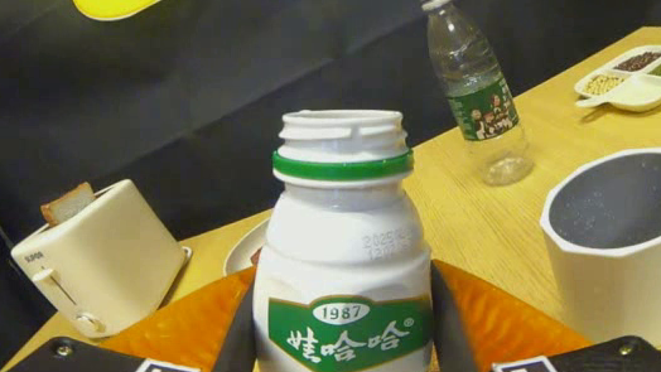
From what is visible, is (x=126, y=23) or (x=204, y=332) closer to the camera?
(x=204, y=332)

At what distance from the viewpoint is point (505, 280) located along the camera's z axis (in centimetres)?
26.3

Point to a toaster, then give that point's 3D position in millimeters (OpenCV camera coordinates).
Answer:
(99, 256), at (-240, 97, 382)

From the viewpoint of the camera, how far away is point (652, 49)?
0.405 meters

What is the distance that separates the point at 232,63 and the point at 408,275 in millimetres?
629

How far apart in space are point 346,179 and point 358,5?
62.6 centimetres

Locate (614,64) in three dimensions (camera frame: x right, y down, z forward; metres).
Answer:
(0.382, -0.166, 0.436)

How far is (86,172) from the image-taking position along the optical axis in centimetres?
70.2

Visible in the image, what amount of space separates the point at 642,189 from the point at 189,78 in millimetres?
670

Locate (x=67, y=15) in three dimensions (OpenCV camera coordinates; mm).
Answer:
(-500, -326, 592)

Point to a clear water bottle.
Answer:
(474, 88)

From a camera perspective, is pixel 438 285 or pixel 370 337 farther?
pixel 438 285

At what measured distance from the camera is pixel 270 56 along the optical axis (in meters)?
0.651

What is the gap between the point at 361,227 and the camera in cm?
10.8

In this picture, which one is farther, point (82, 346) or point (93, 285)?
point (93, 285)

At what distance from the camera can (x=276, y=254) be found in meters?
0.115

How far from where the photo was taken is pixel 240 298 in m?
0.124

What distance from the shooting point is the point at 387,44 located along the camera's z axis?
0.655 metres

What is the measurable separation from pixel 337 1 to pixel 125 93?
1.373ft

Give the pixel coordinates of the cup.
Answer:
[630, 246]

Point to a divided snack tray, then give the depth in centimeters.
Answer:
(645, 77), 36.2 centimeters
